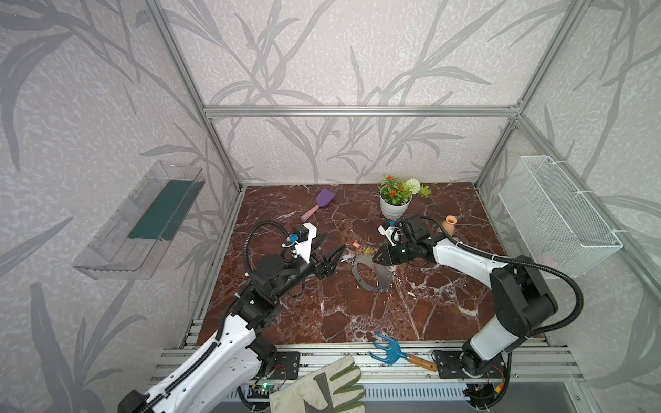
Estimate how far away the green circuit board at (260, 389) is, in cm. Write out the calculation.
Opposite edges: (248, 389), (273, 389)
True span ≈ 6.9 cm
Span in the image = 273 − 248 = 25 px
Focal length ≈ 250 px
Depth = focal length × true span / span in the image = 250 × 6.9 / 25 = 69.0 cm
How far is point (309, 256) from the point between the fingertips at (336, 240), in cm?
10.6
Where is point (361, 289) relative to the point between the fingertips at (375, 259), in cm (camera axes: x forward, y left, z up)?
1.7, 4.7, -11.0
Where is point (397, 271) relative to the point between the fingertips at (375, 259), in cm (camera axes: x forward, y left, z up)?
6.2, -8.9, -5.8
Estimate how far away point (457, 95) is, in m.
0.942
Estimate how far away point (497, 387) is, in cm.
70.9
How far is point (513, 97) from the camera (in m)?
0.943
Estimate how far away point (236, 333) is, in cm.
50.2
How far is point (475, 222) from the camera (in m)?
1.093
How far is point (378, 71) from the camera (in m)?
0.873
